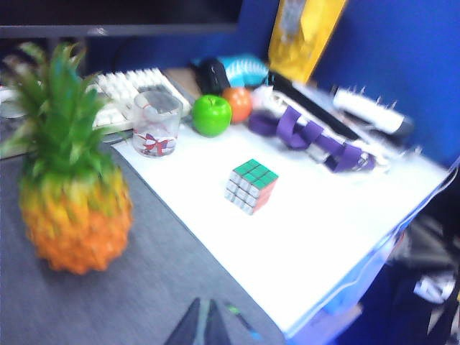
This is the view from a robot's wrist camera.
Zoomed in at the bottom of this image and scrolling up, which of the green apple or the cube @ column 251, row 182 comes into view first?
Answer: the cube
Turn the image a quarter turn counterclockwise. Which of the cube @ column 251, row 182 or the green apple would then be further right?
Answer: the cube
